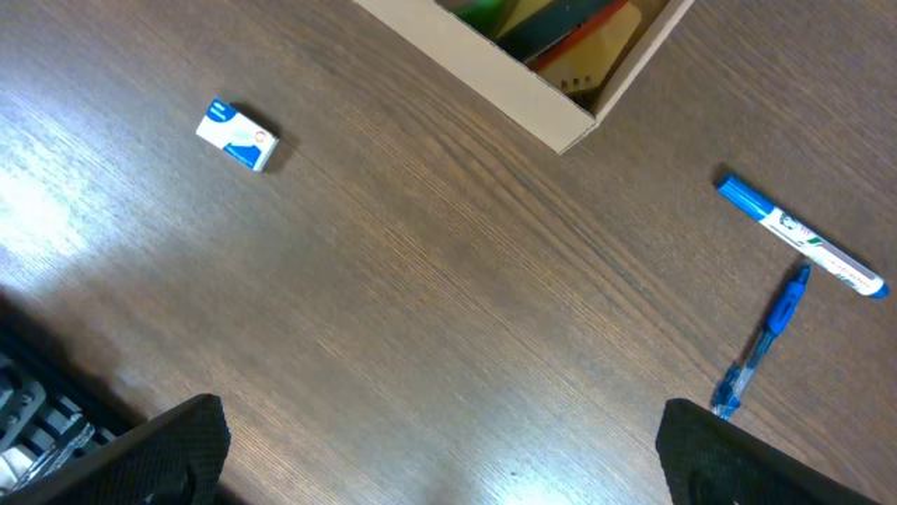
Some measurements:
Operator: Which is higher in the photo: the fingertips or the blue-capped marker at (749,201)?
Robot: the blue-capped marker at (749,201)
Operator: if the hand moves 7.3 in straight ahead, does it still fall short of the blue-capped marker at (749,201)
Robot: yes
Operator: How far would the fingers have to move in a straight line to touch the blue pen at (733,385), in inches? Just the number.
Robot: 13.0
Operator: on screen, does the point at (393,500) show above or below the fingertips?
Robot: below
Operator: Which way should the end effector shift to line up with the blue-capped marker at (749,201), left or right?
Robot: right
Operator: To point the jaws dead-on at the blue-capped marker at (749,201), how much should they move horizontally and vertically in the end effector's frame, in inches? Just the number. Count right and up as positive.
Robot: (8.4, -1.1)
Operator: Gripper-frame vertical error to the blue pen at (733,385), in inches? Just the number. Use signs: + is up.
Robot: -6.2
